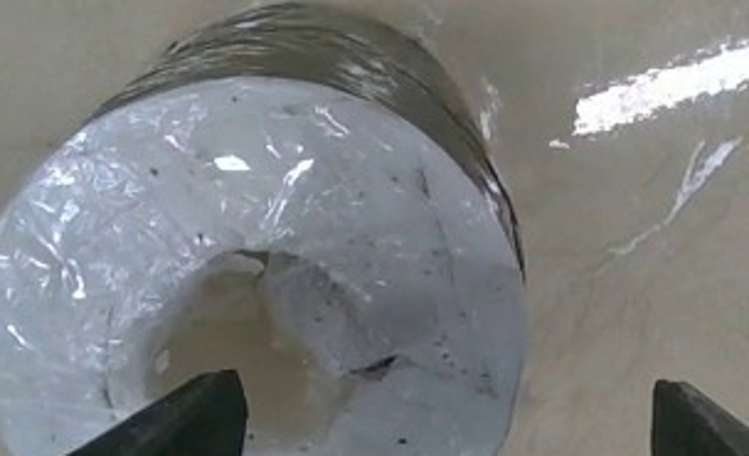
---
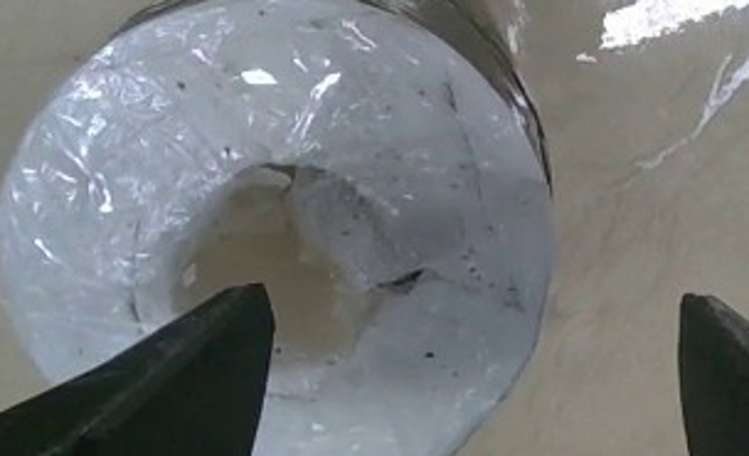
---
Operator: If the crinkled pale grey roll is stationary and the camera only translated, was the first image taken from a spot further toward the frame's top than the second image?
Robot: Yes.
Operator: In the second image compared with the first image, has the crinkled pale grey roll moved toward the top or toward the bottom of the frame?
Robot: Toward the top.
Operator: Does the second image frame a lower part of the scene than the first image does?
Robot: Yes.
